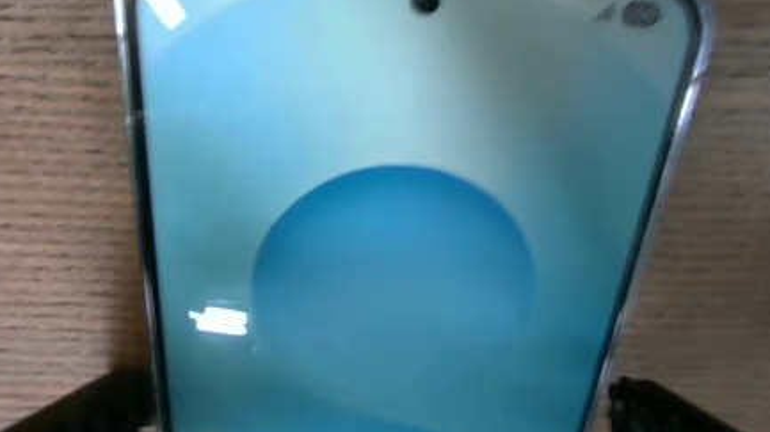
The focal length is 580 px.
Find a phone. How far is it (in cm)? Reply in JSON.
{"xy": [409, 105], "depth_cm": 7.5}
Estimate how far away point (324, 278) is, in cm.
8.3
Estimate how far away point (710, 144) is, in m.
0.089
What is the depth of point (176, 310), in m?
0.085
